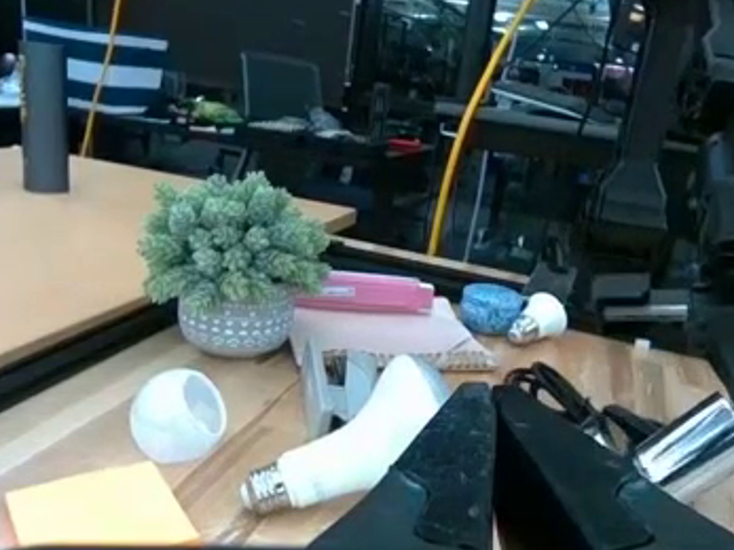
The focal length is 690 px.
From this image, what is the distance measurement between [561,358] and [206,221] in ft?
1.147

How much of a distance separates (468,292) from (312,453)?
1.140ft

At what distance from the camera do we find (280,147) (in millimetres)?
2288

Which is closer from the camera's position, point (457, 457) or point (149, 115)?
point (457, 457)

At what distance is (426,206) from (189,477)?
202.8cm

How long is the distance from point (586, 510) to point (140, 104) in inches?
101.29

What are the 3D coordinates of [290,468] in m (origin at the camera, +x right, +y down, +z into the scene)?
(-0.041, 0.107, 0.376)

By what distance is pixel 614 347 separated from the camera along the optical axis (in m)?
0.688

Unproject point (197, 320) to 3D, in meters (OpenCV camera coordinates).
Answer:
(-0.131, 0.036, 0.543)

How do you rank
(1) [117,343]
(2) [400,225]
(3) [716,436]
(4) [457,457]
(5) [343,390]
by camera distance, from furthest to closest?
(2) [400,225] → (1) [117,343] → (5) [343,390] → (3) [716,436] → (4) [457,457]

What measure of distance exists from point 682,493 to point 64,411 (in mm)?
389

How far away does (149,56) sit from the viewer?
7.916ft

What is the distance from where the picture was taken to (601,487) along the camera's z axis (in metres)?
0.068

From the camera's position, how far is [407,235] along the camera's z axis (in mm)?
2397

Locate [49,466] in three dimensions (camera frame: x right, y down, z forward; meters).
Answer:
(-0.184, 0.112, 0.406)

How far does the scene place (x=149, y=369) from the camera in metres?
0.538

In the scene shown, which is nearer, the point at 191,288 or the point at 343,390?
the point at 343,390

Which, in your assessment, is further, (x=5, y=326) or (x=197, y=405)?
(x=5, y=326)

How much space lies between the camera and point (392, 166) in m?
2.295

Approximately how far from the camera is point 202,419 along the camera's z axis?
1.415ft

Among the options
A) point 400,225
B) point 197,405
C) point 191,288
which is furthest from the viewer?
point 400,225

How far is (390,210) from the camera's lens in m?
2.375

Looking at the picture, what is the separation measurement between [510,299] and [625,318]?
0.274 m
